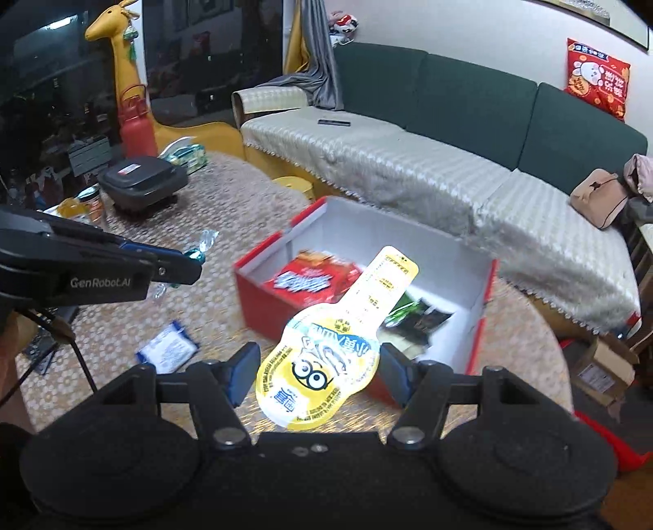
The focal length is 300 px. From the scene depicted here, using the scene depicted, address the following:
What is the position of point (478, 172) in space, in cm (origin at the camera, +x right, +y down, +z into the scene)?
(62.7, -41.8, 104.0)

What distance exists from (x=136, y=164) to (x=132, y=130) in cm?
16.4

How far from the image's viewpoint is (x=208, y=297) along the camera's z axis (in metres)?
0.444

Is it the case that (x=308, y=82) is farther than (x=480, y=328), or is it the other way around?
(x=308, y=82)

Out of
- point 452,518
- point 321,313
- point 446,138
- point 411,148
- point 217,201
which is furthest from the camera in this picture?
point 446,138

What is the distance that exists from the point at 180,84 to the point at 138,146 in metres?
1.304

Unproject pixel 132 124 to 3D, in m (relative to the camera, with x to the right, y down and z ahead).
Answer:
(-0.514, -0.419, 0.638)

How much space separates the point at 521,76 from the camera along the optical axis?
3.320ft

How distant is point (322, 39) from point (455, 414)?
1890 mm

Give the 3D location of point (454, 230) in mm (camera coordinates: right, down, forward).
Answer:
(445, -156, 935)

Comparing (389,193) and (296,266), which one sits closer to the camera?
(296,266)

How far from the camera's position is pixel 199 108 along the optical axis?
5.687ft

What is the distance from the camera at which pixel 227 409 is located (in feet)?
0.219

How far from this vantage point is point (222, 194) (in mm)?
690

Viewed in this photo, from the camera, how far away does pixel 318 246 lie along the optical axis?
0.509 m

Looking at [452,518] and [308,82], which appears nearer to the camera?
[452,518]

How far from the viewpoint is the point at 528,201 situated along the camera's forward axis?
0.882 metres

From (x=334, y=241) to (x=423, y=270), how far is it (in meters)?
0.154

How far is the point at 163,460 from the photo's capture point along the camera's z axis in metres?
0.044

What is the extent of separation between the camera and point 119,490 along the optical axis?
3.3 cm

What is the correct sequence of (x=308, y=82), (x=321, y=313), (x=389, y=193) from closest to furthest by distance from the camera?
1. (x=321, y=313)
2. (x=389, y=193)
3. (x=308, y=82)

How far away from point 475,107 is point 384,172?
0.697m

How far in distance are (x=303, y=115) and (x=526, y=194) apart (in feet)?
3.937
